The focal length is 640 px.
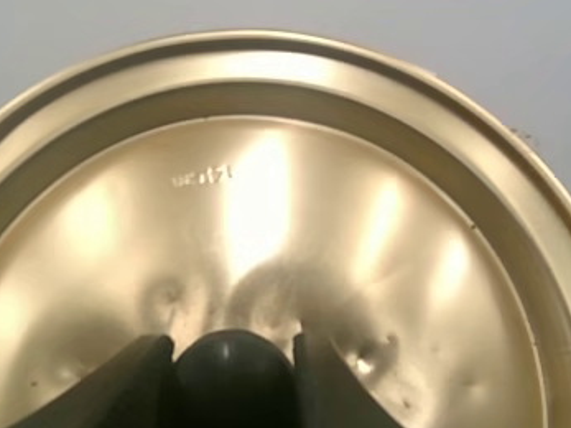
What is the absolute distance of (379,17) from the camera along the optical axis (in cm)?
35.5

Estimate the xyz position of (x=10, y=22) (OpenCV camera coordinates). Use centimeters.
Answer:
(-15.5, -10.8, 36.1)

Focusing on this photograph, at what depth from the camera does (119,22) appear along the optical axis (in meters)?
0.36

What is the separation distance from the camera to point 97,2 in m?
0.36

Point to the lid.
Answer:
(244, 206)

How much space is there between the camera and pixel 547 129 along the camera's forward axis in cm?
36.0

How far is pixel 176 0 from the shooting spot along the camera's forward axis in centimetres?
35.7

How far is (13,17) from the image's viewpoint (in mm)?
361

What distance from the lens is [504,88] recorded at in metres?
0.36

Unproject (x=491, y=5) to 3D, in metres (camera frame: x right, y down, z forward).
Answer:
(0.116, -0.117, 0.354)

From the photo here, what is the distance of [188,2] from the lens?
0.36 meters
